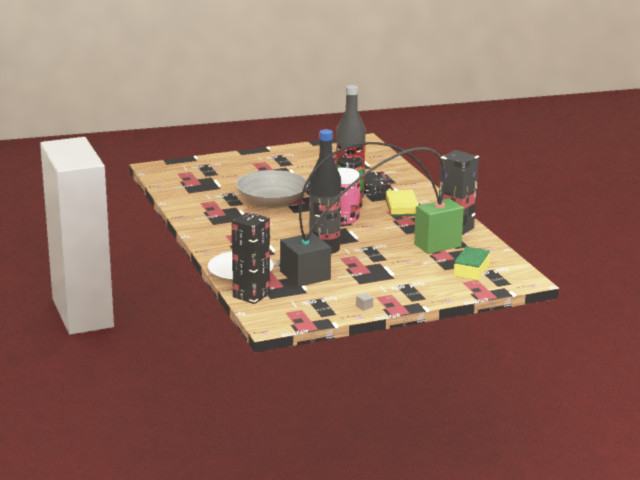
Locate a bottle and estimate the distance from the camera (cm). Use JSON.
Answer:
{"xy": [325, 195], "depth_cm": 328.6}

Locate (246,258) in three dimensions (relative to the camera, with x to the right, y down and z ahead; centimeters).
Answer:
(-16.3, 4.1, 307.4)

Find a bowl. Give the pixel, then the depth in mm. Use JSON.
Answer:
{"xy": [271, 187], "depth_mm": 3697}

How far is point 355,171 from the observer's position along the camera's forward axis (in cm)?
350.5

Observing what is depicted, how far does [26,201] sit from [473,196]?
2809 mm

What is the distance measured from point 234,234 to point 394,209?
0.617 meters

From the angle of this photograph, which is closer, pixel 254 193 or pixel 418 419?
pixel 254 193

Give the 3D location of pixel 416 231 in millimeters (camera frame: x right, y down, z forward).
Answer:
(235, -21, 3382)

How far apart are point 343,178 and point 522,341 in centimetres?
148.6

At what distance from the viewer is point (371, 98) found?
6813mm

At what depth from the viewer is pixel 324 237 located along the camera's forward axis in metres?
3.332

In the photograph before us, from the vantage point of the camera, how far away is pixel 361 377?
448.4 centimetres

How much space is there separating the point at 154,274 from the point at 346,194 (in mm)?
1827

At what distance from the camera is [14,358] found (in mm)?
4573

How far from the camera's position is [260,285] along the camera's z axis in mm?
3111

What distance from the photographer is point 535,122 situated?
669.8 centimetres

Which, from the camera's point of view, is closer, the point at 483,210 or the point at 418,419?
the point at 418,419

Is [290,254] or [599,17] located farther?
[599,17]

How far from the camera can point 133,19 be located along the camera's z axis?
20.802ft
